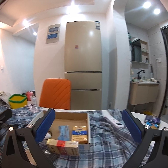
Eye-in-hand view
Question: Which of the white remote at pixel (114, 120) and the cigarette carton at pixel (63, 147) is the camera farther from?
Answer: the white remote

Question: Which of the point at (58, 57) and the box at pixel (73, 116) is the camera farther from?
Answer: the point at (58, 57)

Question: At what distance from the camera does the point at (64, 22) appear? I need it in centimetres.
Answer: 140.6 centimetres

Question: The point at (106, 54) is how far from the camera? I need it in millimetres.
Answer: 1528 millimetres

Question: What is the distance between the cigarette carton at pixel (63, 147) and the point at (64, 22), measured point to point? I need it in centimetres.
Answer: 208.3 centimetres

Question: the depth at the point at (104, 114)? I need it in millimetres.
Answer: 414 millimetres

